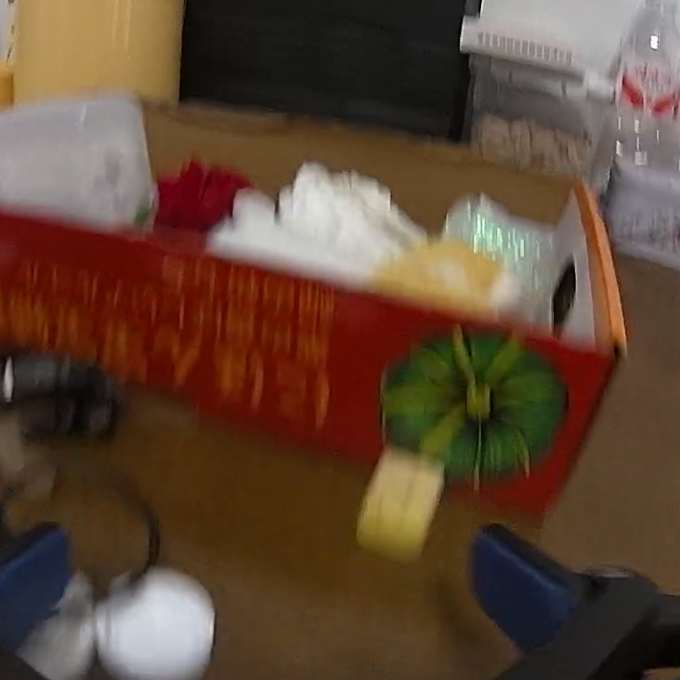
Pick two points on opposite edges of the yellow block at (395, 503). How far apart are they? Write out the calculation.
Real size ≈ 2.3 cm
Edge pixels: (364, 493), (434, 517)
Size in the image = √((434 - 364)² + (517 - 493)²) = 74 px
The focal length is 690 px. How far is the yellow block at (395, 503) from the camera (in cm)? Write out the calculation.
Depth = focal length · real size / size in the image = 690 · 2.3 / 74 = 21.4 cm
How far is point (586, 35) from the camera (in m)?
0.55
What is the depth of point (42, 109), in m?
0.31
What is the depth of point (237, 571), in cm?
19.6
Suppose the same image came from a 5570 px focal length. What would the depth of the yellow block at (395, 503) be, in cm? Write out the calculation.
Depth = focal length · real size / size in the image = 5570 · 2.3 / 74 = 173.1 cm
